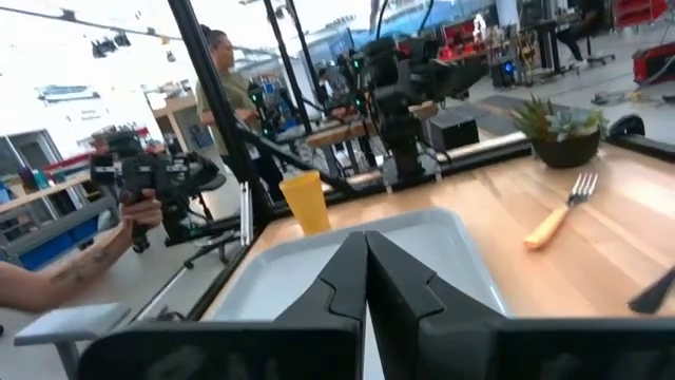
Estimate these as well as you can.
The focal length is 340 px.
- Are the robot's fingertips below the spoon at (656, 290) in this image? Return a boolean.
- False.
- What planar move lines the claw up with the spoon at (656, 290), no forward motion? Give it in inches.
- Right: 11.2 inches; down: 5.6 inches.
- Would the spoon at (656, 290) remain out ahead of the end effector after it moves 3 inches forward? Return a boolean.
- True
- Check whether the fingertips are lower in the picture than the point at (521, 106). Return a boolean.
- True.
